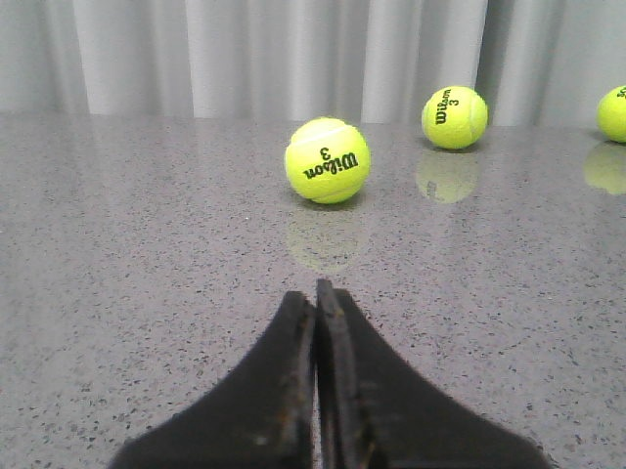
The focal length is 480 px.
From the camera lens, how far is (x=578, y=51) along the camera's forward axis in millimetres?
626

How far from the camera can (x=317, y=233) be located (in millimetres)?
345

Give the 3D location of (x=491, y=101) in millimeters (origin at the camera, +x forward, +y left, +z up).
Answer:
(652, -240, 151)

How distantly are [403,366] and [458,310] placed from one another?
192 mm

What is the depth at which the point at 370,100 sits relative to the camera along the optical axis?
2.123 feet

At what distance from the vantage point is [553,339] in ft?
0.79

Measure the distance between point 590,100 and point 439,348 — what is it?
554 mm

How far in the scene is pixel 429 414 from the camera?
0.224 ft

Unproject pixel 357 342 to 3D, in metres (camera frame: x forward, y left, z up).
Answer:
(0.091, -0.008, -0.025)

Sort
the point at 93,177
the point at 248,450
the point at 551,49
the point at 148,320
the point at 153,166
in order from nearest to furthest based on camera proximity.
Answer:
the point at 248,450 → the point at 148,320 → the point at 93,177 → the point at 153,166 → the point at 551,49

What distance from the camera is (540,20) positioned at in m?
0.60

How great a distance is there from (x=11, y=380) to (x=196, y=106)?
0.50 meters

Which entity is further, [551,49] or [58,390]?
[551,49]

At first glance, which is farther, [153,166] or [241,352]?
[153,166]

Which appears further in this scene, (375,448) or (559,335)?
(559,335)

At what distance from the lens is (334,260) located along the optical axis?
0.31 meters

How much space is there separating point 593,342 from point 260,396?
224mm

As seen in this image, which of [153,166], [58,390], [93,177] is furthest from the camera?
[153,166]

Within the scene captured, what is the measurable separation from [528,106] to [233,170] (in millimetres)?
423

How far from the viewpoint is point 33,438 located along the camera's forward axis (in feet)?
0.61

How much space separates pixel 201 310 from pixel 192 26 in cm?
47.4

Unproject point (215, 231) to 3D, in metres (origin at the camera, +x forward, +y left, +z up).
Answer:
(0.348, 0.071, -0.013)

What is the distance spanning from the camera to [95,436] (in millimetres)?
187
